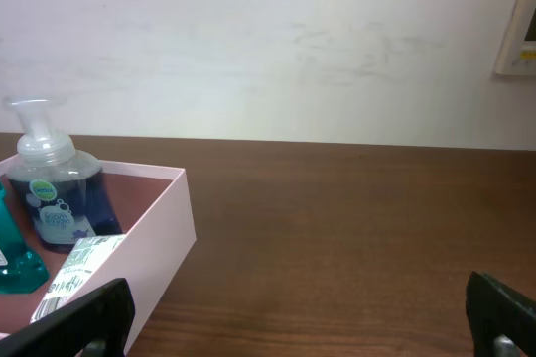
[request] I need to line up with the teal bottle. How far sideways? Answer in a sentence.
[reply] With respect to the gripper tips, the lateral displacement of the teal bottle is 24.6 cm to the left.
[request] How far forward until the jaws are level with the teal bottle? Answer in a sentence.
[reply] Moving straight along its axis, the tool tip reaches the level of the teal bottle after 14.9 cm.
